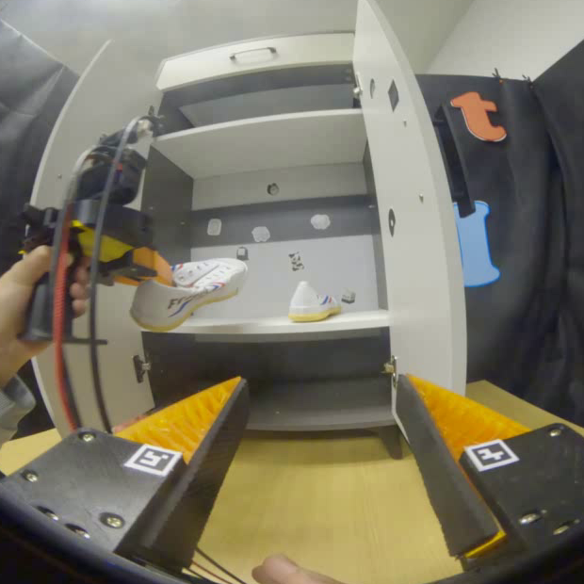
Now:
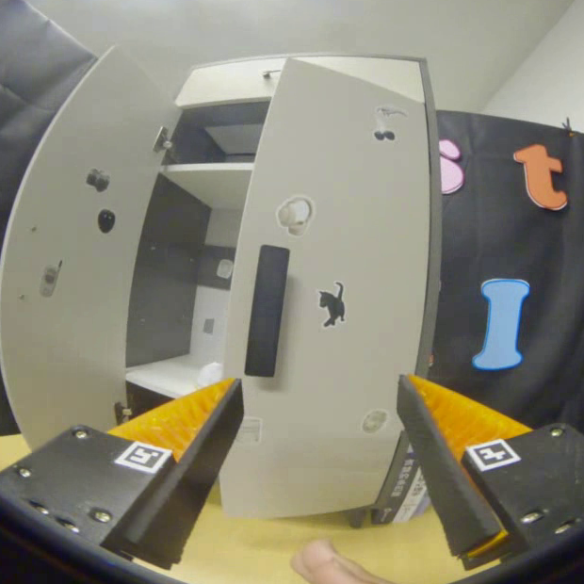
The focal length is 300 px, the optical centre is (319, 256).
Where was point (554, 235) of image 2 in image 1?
[500, 161]
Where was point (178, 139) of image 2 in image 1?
[162, 116]
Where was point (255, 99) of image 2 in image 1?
[226, 75]
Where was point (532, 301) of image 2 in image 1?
[495, 220]
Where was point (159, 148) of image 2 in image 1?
[149, 122]
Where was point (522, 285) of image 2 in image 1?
[482, 206]
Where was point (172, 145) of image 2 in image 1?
[159, 122]
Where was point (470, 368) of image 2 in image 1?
hidden
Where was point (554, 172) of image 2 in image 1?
[490, 112]
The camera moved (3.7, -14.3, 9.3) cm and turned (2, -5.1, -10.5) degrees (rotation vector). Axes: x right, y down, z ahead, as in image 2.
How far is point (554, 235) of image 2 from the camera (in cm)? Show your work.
Same point in image 1: (500, 161)
Lens distortion: too large to triangulate
Depth by eye ~ 74.8 cm
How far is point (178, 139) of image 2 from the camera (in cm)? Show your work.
Same point in image 1: (162, 116)
Lens distortion: too large to triangulate
Depth by eye ~ 51.4 cm
